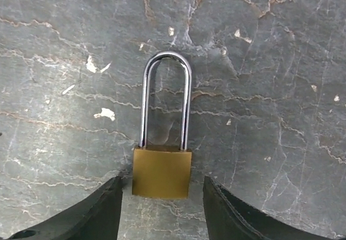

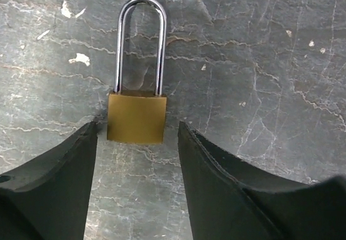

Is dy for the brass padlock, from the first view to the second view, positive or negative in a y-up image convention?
positive
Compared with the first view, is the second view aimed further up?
no
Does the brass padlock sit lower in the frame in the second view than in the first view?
no
